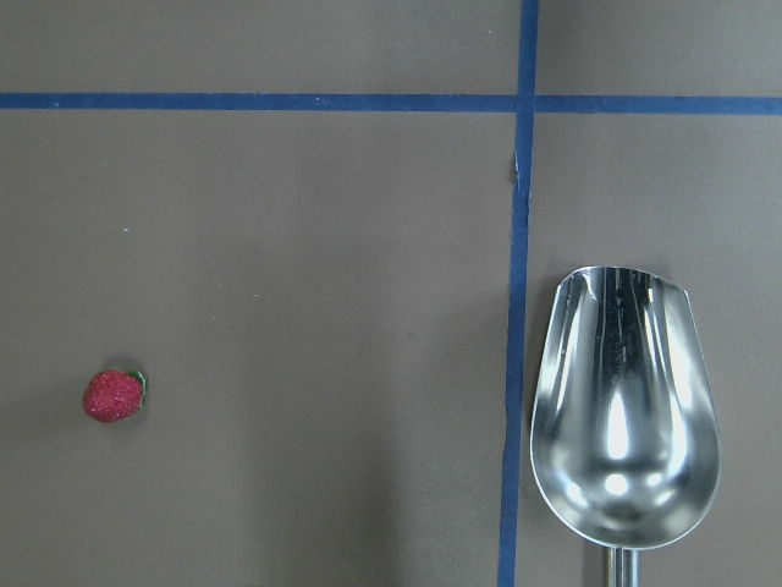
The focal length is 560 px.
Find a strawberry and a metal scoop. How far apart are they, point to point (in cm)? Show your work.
Strawberry: at (115, 391), depth ~ 33.3 cm
Metal scoop: at (626, 440), depth ~ 31.1 cm
Offset across the image ~ 29.3 cm
Depth offset = 33.3 - 31.1 = 2.2 cm
Straight-line distance = sqrt(offset across the image**2 + depth offset**2) = sqrt(29.3**2 + 2.2**2) = 29.4 cm
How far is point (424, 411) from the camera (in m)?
0.343
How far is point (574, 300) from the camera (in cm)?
32.4
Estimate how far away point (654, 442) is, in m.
0.309
